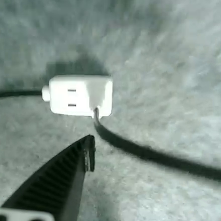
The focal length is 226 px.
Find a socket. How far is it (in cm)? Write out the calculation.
Position in the image: (79, 97)
Opposite edges: (41, 94), (112, 97)
Size in pixels = √((112 - 41)² + (97 - 94)²) = 71 px
Physical size ≈ 5.6 cm
Distance from the camera = focal length × physical size / size in pixels = 226 × 5.6 / 71 = 17.8 cm
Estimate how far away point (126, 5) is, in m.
0.17
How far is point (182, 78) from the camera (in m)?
0.19
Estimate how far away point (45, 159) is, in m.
0.21
